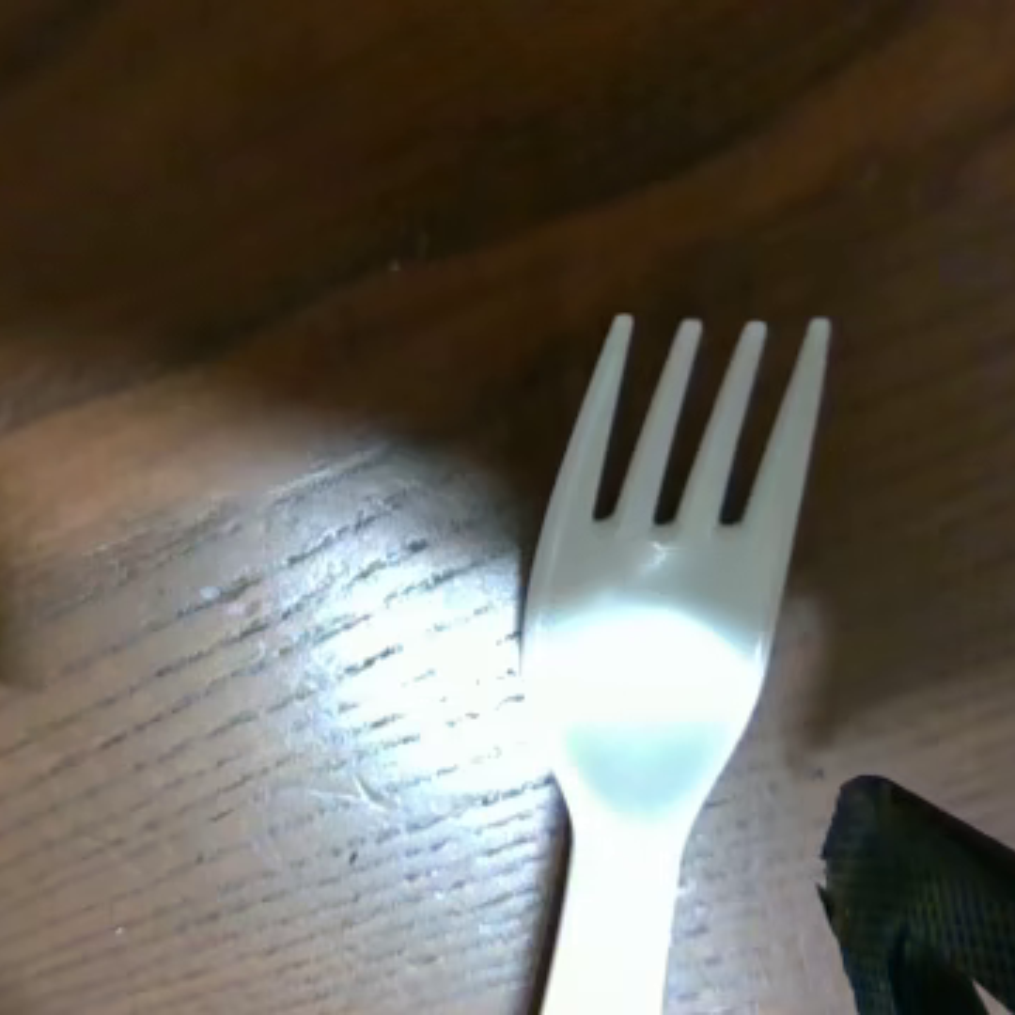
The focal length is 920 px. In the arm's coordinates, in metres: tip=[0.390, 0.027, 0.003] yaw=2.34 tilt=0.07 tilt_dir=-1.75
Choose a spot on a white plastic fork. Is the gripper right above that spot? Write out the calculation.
White plastic fork: pixel (652, 607)
Going straight down, the gripper lands at: (393, 748)
Error right in the picture ≈ 0.027 m
Error up in the picture ≈ 0.023 m
Picture right, in the arm's axes = (cos(yaw), sin(yaw)) = (cos(2.34), sin(2.34)) = (-0.696, 0.718)
Picture up, in the arm's axes = (-sin(yaw), cos(yaw)) = (-0.718, -0.696)
Move = error right · picture right + error up · picture up = 0.027 · (-0.696, 0.718) + 0.023 · (-0.718, -0.696) = (-0.035, 0.003) m
New position = tip + move = (0.390, 0.027) + (-0.035, 0.003) = (0.355, 0.030) m
Length of the move = √((-0.035)² + 0.003²) = 0.035 m
Lined up (within 0.02 m)? 0.035 ≥ 0.02, so no
